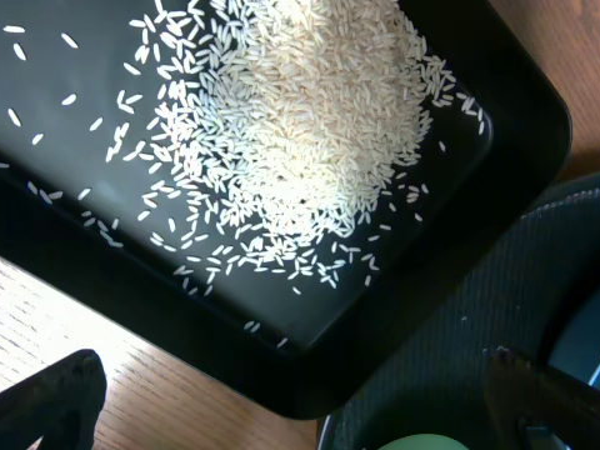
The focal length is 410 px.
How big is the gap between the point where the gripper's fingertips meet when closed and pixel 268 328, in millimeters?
127

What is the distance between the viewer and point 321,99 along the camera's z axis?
0.187m

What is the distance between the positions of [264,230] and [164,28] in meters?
0.099

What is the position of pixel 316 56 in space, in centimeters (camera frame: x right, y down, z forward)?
(0.8, -7.5, 18.1)

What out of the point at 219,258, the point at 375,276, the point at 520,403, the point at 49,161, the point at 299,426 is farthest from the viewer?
the point at 299,426

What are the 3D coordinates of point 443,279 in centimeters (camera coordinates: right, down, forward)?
(7.0, 2.7, 19.9)

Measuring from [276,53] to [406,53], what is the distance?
0.061m

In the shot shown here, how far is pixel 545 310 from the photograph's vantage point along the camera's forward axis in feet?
0.837

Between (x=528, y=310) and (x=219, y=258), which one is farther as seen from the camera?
(x=528, y=310)

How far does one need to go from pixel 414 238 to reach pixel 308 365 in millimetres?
91

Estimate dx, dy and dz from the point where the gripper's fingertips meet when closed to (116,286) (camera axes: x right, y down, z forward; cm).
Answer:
(-7.9, -0.7, 8.2)

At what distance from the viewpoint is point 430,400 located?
0.258 metres

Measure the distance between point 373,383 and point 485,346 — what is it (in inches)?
2.97

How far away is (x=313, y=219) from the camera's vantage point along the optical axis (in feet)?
0.671

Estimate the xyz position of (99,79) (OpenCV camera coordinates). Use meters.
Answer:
(-0.083, -0.060, 0.167)

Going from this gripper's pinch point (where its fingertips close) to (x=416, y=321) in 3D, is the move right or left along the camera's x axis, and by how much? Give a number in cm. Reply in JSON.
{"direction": "right", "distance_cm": 5.8}

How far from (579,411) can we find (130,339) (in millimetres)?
198

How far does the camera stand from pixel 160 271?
197 millimetres

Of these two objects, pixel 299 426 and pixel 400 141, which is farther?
pixel 299 426

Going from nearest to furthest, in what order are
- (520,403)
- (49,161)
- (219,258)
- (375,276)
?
1. (520,403)
2. (49,161)
3. (219,258)
4. (375,276)

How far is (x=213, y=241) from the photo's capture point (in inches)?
7.79

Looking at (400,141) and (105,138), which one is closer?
(105,138)

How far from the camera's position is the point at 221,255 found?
20.1 cm

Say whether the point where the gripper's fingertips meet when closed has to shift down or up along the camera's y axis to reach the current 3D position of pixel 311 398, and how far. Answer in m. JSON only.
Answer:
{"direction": "down", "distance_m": 0.054}

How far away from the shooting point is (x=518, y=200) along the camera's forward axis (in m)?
0.191

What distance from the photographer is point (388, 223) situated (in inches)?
8.44

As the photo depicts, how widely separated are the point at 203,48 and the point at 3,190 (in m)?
0.103
